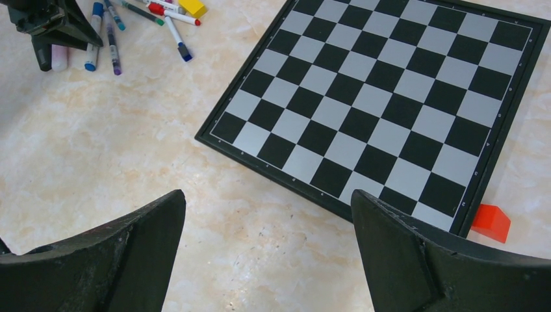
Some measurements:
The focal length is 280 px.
Question: how much do we shift the wrist sideways to center the fingers on the orange block near <492, 222>
Answer: 0.210 m right.

Question: What depth would a depth sensor at the camera report for the orange block near <492, 222>?
Answer: 0.264 m.

